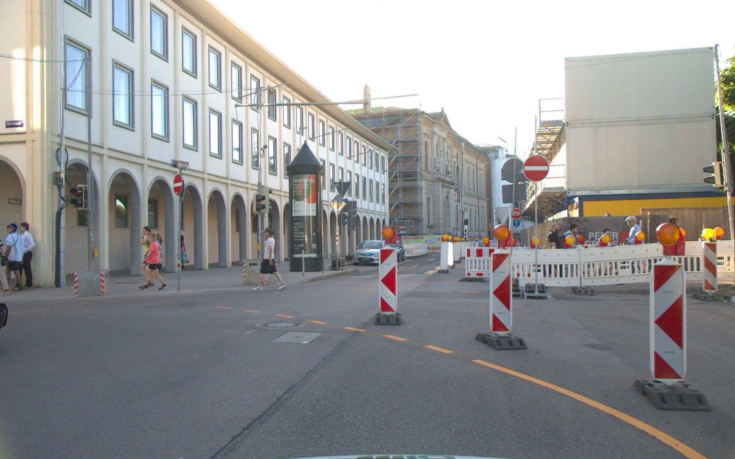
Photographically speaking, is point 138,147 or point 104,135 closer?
point 104,135

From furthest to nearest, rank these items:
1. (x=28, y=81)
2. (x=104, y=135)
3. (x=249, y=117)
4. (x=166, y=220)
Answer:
(x=249, y=117) > (x=166, y=220) > (x=104, y=135) > (x=28, y=81)

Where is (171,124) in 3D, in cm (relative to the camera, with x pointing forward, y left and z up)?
(2589, 847, 407)

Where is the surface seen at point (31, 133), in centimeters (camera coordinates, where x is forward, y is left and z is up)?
(1820, 1006, 259)

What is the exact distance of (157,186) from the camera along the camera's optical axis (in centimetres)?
2909

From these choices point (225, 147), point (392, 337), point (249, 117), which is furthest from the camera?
point (249, 117)

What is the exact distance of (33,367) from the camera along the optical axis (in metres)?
7.10

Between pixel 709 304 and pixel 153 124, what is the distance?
66.6ft

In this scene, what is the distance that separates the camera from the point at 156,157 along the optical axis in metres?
24.7

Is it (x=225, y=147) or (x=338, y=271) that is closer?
(x=338, y=271)

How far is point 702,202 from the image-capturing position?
923 inches

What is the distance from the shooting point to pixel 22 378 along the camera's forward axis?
259 inches

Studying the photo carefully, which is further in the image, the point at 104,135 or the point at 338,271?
the point at 338,271

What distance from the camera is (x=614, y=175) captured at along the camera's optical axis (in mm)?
26679

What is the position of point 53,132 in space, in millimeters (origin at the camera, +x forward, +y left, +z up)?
(18469, 9558, 2642)

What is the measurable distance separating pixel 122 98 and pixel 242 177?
8363mm

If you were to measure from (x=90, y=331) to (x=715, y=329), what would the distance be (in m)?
9.58

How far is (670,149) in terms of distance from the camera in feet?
86.1

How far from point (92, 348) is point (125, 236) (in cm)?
2159

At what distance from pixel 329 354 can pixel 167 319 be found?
4.22 m

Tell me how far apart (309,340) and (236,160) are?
84.1 feet

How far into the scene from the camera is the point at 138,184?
23.2 metres

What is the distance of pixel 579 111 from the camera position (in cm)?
2702
